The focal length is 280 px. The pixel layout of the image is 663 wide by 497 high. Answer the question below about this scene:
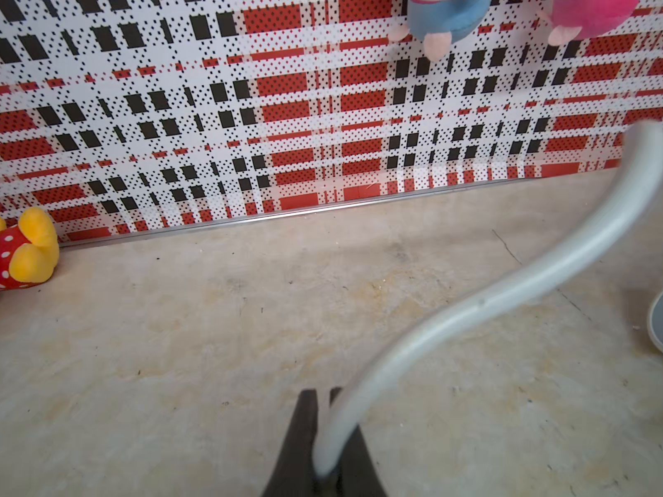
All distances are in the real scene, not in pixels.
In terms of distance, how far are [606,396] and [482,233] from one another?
0.677 ft

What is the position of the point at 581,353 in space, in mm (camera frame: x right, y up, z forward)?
(231, -91, 269)

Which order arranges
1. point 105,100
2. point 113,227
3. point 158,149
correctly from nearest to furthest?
point 105,100
point 158,149
point 113,227

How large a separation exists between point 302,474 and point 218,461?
0.687ft

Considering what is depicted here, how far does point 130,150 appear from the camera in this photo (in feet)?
1.31

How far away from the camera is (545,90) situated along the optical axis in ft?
1.49

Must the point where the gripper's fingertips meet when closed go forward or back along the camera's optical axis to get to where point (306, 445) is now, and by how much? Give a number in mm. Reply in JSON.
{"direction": "back", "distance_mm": 26}

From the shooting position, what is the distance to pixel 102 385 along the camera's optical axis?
26.5 centimetres

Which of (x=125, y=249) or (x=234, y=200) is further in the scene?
(x=234, y=200)

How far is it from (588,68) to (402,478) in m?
0.59

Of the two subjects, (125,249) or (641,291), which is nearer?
(641,291)

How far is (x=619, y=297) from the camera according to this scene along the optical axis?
311 millimetres

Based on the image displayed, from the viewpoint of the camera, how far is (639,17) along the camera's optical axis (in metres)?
0.40

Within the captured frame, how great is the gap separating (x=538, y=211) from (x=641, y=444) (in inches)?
11.52

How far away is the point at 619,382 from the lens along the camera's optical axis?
0.25 meters

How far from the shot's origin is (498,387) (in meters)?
0.25

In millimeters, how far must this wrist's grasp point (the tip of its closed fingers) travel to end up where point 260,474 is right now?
169

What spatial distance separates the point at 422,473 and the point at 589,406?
0.15 m

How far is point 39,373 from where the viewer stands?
0.28m

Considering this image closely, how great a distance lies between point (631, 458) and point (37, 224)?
25.48 inches

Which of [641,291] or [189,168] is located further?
[189,168]

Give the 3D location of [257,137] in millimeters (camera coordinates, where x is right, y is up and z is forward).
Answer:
(-114, 161, 426)

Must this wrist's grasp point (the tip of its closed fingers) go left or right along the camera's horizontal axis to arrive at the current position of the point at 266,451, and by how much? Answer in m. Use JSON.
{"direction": "left", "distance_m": 0.049}

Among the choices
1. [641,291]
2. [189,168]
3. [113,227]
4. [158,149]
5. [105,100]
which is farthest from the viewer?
[113,227]

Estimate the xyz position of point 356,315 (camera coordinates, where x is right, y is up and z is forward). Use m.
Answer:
(0.027, -0.069, 0.311)

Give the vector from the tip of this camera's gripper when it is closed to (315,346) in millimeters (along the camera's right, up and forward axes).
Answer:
(-13, -44, 190)

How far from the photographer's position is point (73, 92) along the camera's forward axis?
343mm
